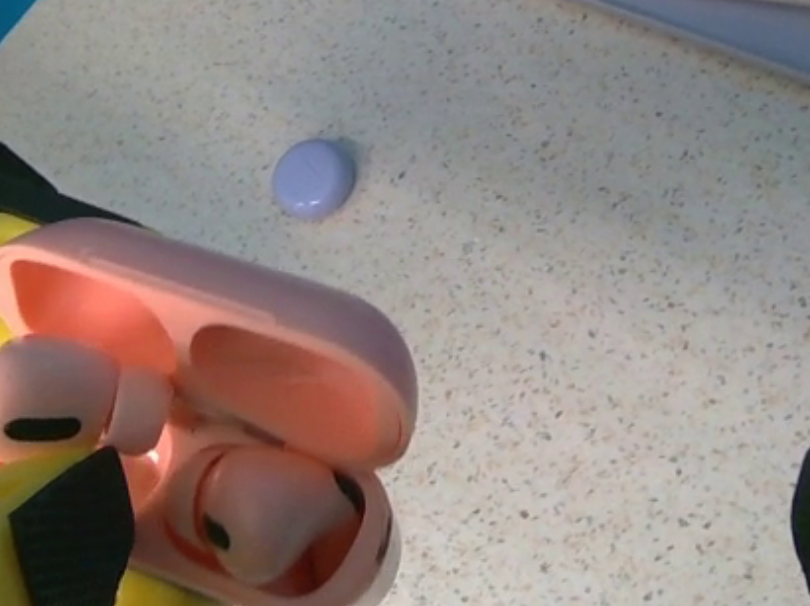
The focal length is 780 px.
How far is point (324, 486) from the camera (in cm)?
9.4
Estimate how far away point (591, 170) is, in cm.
41.6
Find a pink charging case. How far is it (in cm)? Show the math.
Position in the image: (279, 360)
Endpoints: (142, 568), (239, 262)
Apparent span = sqrt((239 - 142)^2 + (568 - 262)^2) = 321 px
Real span: about 4.2 cm
Distance = focal length * real span / apparent span = 780 * 4.2 / 321 = 10.2 cm
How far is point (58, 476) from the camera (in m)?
0.08
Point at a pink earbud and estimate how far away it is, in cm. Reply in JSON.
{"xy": [46, 393], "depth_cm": 9.4}
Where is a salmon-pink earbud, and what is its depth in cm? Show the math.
Position in the image: (253, 506)
Endpoints: (216, 451), (299, 556)
Apparent span = sqrt((299 - 216)^2 + (556 - 451)^2) = 134 px
Real span: about 1.6 cm
Distance = focal length * real span / apparent span = 780 * 1.6 / 134 = 9.3 cm
